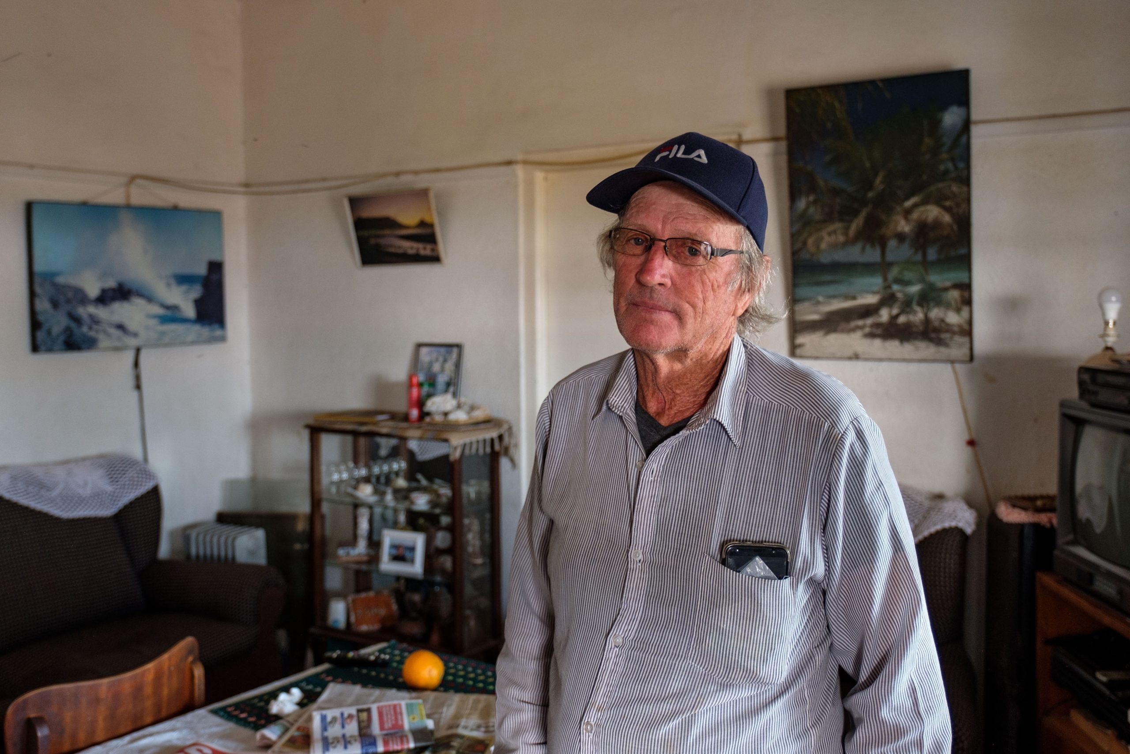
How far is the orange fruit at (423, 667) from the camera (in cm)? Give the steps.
Opposite edges: (402, 669), (444, 669)
Real span across the view ≈ 10.5 cm
Span in the image = 444 - 402 = 42 px
Focal length ≈ 850 px
Depth = focal length · real span / span in the image = 850 · 10.5 / 42 = 212.5 cm
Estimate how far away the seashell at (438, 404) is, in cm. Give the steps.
Opposite edges: (422, 408), (458, 400)
Real span across the view ≈ 15.7 cm
Span in the image = √((458 - 422)² + (408 - 400)²) = 37 px
Depth = focal length · real span / span in the image = 850 · 15.7 / 37 = 360.7 cm
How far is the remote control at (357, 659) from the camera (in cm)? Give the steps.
Opposite edges: (323, 658), (390, 659)
Real span across the view ≈ 18.1 cm
Span in the image = √((390 - 323)² + (659 - 658)²) = 67 px
Depth = focal length · real span / span in the image = 850 · 18.1 / 67 = 229.6 cm
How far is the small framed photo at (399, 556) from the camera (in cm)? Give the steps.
Opposite edges: (402, 530), (402, 576)
Real span across the view ≈ 19.6 cm
Span in the image = 576 - 530 = 46 px
Depth = focal length · real span / span in the image = 850 · 19.6 / 46 = 362.2 cm
